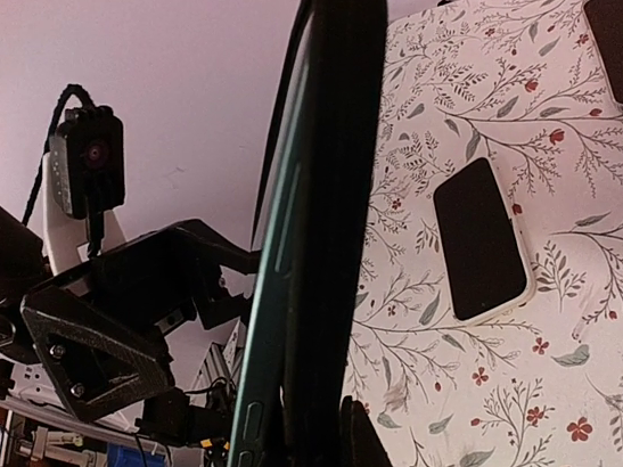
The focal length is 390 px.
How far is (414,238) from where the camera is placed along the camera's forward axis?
0.393 metres

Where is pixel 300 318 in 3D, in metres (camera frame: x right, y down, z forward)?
(-0.002, 0.013, 0.058)

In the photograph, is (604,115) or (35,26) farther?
(35,26)

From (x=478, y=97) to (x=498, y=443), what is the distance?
0.341 m

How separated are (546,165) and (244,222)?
1.796ft

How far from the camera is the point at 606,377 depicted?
7.24 inches

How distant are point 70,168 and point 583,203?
33.0cm

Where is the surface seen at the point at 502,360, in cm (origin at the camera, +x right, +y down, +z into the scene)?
(14.2, 9.6, 25.6)

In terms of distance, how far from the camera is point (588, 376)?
195 mm

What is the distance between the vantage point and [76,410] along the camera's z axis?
0.144 m

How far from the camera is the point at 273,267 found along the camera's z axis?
0.061m

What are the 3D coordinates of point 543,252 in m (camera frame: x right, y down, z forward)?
(0.177, 0.016, 0.260)

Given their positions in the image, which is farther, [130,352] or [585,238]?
[585,238]

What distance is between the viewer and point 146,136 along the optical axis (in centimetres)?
62.1

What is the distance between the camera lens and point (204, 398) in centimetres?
69.9

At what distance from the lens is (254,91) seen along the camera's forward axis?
0.667 meters

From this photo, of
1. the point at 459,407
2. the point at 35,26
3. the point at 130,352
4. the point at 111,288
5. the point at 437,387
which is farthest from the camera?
the point at 35,26

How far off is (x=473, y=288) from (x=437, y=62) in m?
0.331

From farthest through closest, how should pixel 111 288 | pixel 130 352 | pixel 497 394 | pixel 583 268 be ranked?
pixel 497 394 > pixel 583 268 > pixel 111 288 > pixel 130 352

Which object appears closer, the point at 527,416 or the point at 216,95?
the point at 527,416

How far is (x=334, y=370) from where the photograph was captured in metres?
0.062

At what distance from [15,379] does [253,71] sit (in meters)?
0.628
